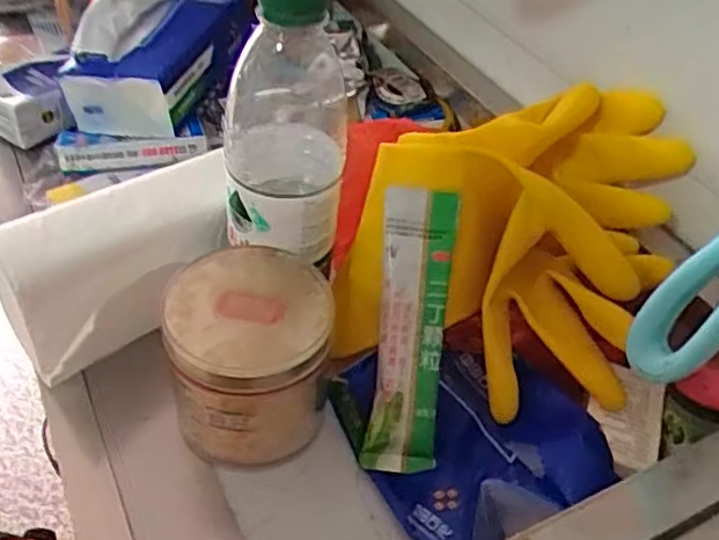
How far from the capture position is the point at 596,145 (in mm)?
433

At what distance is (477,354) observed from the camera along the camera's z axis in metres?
0.416

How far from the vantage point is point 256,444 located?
0.371 m

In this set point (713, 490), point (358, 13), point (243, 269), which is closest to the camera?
point (713, 490)

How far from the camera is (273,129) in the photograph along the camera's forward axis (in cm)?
40.6

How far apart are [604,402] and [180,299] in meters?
0.228

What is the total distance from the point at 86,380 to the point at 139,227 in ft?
0.315

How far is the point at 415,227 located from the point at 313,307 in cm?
8.0

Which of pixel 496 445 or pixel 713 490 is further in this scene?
pixel 496 445

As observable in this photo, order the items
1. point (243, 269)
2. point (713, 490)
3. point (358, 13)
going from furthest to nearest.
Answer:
point (358, 13) → point (243, 269) → point (713, 490)

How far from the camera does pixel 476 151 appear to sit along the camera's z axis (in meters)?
0.394

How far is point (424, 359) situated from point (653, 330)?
11.7cm

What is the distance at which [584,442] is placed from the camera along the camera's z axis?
352 mm

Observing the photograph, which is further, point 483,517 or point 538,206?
point 538,206

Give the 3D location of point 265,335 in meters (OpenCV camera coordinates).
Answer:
(-0.045, 0.031, 0.343)

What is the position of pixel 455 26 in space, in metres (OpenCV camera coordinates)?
(0.079, -0.200, 0.590)

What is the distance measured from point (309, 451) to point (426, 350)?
87 millimetres

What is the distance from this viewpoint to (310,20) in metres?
0.316

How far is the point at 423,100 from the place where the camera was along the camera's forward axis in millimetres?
579

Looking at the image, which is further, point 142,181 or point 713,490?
point 142,181

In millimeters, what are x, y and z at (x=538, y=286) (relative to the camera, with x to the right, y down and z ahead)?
(104, 10, 417)

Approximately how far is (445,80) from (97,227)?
30.6 centimetres

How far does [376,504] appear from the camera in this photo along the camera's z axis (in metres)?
0.378
